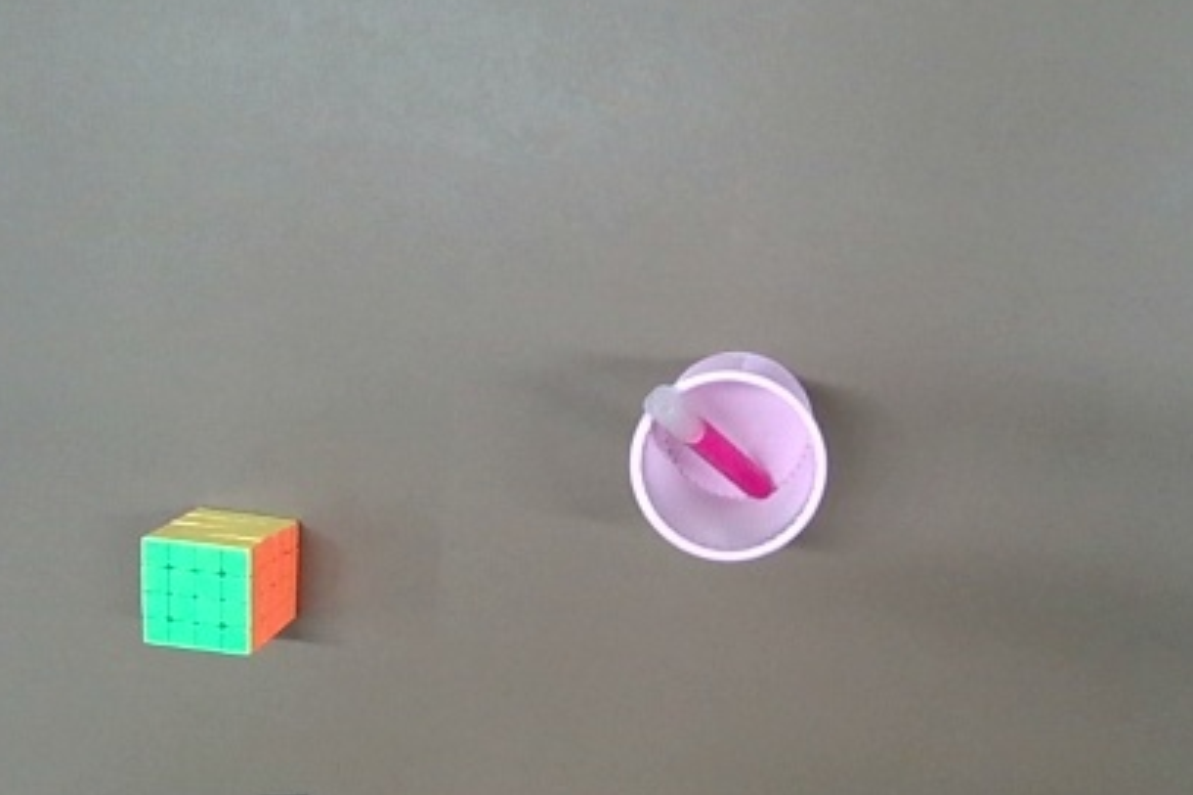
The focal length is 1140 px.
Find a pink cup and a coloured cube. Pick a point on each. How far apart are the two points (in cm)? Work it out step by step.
Pink cup: pixel (684, 520), depth ≈ 55.4 cm
Coloured cube: pixel (221, 567), depth ≈ 58.7 cm
Gap across the image ≈ 24.3 cm
Depth gap = 58.7 - 55.4 = 3.3 cm
Total distance = sqrt(gap across the image^2 + depth gap^2) = sqrt(24.3^2 + 3.3^2) = 24.5 cm
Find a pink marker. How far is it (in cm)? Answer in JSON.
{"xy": [669, 412], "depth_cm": 50.8}
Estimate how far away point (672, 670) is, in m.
0.644
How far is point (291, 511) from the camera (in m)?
0.641
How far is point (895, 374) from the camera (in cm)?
60.4
